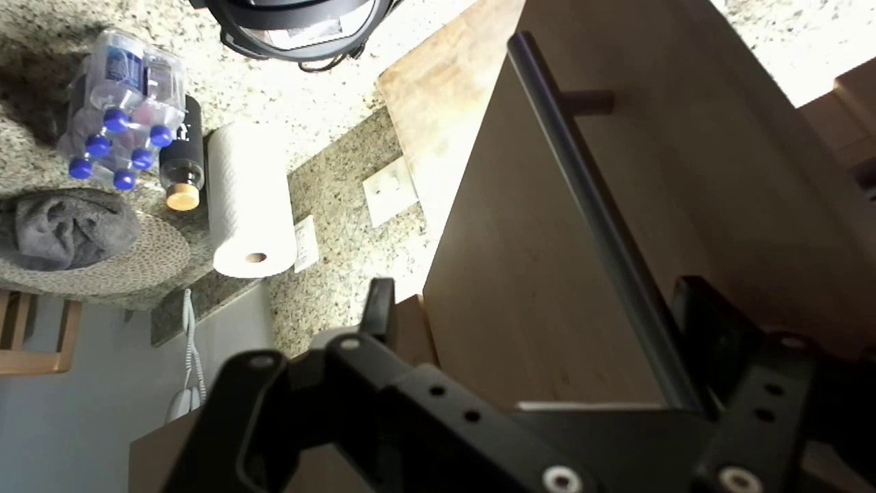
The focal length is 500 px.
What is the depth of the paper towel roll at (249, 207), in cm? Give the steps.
Actual span: about 32.4 cm
Edge pixels: (240, 123), (257, 277)
Span in pixels = sqrt((257 - 240)^2 + (277 - 123)^2) = 155 px
Distance = focal length * actual span / span in pixels = 500 * 32.4 / 155 = 104.5 cm
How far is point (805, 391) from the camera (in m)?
0.093
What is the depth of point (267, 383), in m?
0.100
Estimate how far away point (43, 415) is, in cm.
165.5
